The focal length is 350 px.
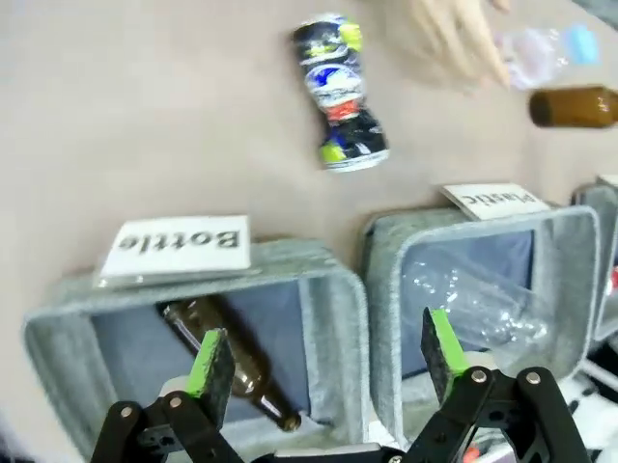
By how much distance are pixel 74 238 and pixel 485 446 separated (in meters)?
0.932

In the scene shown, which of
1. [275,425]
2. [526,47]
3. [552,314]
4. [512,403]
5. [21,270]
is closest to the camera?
[512,403]

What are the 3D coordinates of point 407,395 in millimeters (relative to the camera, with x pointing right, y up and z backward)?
(114, -187, -371)

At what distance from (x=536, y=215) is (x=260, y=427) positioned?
1.206 ft

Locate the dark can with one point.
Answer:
[340, 92]

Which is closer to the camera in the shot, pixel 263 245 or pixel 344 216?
pixel 263 245

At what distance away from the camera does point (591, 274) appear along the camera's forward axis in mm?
328

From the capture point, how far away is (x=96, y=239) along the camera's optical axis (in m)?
0.276

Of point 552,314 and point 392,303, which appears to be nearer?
point 392,303

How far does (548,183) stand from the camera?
40.1 centimetres

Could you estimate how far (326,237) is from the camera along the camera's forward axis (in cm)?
33.3

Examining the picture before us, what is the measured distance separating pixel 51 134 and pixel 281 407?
338 mm

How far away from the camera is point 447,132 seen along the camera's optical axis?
342 millimetres

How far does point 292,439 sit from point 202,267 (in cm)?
25.0

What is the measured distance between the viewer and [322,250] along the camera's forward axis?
292 millimetres

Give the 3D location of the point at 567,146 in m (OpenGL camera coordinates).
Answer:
(0.374, 0.132, -0.399)

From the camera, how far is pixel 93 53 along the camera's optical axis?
23.8 centimetres

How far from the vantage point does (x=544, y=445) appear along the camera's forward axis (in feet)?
0.224
